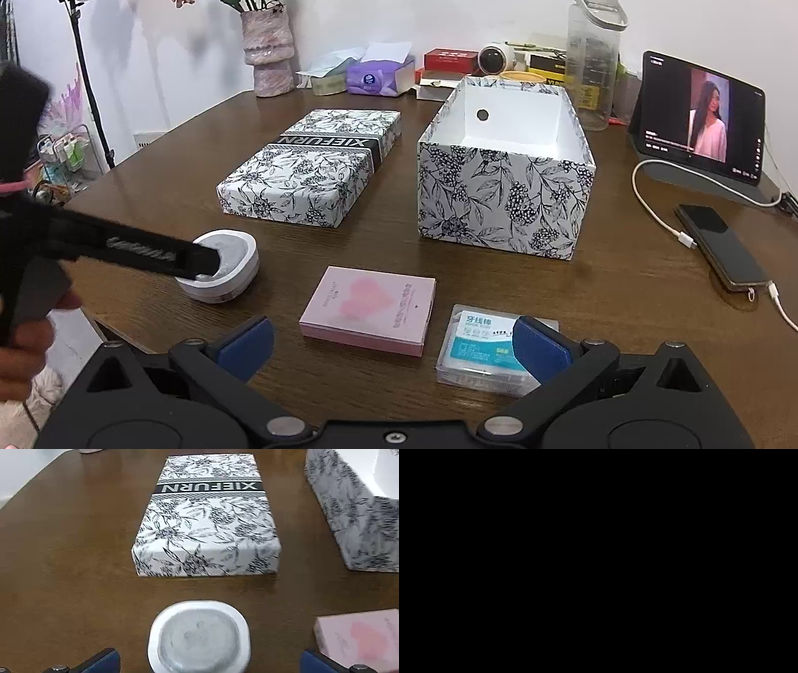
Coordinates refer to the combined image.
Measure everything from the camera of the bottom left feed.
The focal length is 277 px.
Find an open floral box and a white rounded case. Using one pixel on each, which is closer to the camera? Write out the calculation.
Open floral box: at (378, 504), depth ≈ 22.5 cm
White rounded case: at (198, 647), depth ≈ 20.4 cm
Compare the depths: 20.4 < 22.5
Closer: white rounded case
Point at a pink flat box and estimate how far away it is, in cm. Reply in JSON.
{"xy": [368, 644], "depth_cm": 20.7}
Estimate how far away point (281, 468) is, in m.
0.499
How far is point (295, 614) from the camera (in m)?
0.260
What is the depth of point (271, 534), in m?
0.287
